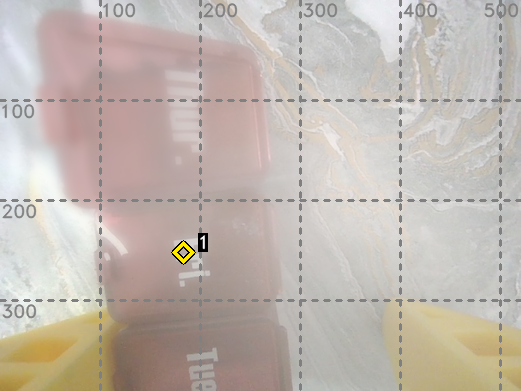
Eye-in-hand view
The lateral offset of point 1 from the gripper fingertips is 18 millimetres to the left.
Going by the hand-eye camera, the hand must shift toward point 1 up.
